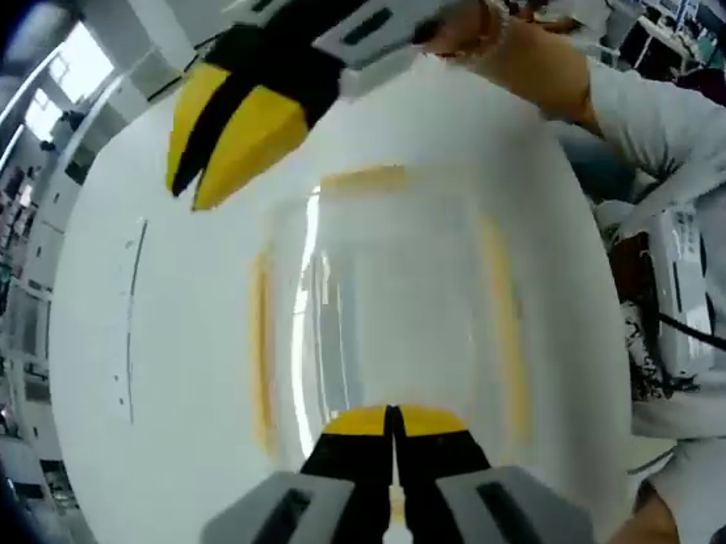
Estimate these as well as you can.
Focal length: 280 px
1. What margin of depth does the point at (393, 85) have over the point at (541, 291), in m? Leave out the unit.
0.112
2. Work out whether the point at (335, 222) or the point at (474, 325) is the more distant one.
point at (335, 222)
3. Estimate how far the point at (500, 110) lies from the point at (335, 222) in the physical scene. Give it in m. Leave out the unit.
0.240
4. The point at (541, 291) is how far from the point at (393, 85), in m? Leave out the unit.
0.307
5. What's the camera depth reading for the point at (172, 366), in m? Leave out the unit.
0.243
